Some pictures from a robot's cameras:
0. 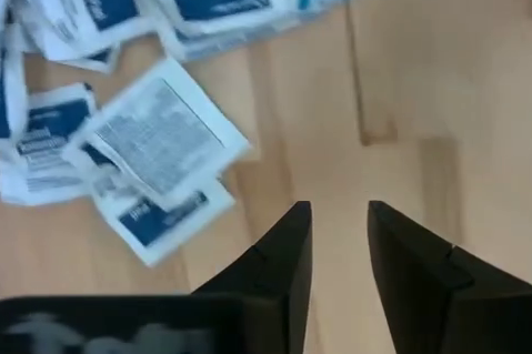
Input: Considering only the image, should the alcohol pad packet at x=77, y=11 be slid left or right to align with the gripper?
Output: right
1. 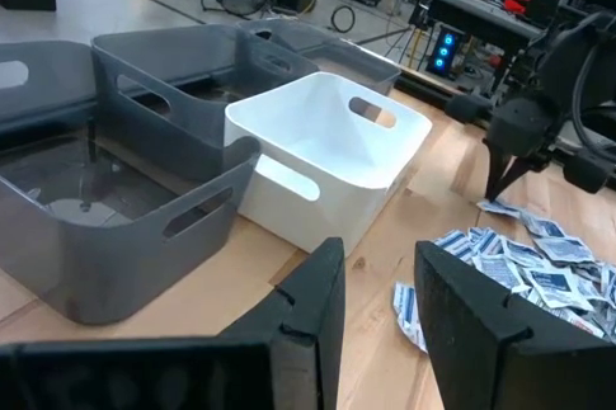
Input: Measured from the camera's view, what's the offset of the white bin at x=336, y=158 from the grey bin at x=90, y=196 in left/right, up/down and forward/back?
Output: right: 203 millimeters, then up: 40 millimeters, then forward: 133 millimeters
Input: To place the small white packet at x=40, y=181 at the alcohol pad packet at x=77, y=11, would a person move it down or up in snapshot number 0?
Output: up
